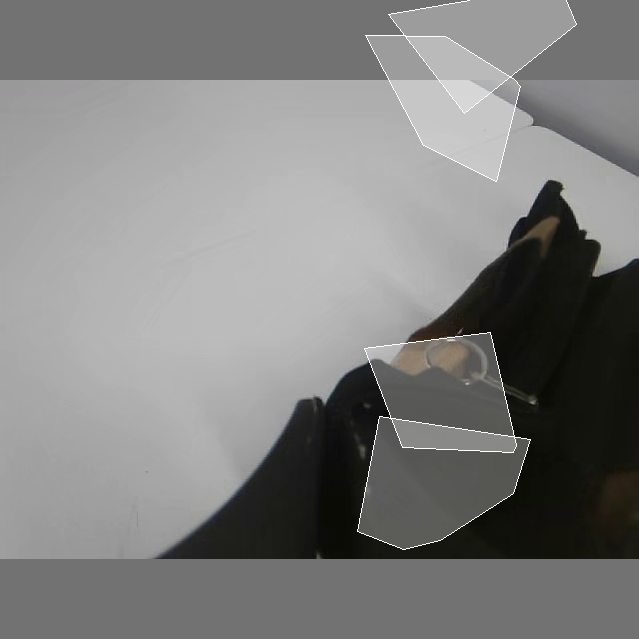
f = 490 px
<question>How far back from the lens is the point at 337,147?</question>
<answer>57 cm from the camera.</answer>
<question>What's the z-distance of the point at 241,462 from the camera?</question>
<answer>Estimated at 33 cm.</answer>
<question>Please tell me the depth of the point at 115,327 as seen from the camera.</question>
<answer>It's about 40 cm away.</answer>
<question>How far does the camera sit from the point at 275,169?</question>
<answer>The point at 275,169 sits about 54 cm away.</answer>
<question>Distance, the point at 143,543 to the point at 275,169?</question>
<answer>I get 38 cm.</answer>
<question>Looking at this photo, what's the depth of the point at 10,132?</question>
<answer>56 cm from the camera.</answer>
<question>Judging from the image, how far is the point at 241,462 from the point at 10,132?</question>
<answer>About 49 cm apart.</answer>
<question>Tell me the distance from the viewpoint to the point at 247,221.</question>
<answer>The point at 247,221 sits about 48 cm away.</answer>
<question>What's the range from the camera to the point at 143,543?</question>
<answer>It's about 30 cm away.</answer>
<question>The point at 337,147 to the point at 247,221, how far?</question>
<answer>I'd say 16 cm.</answer>
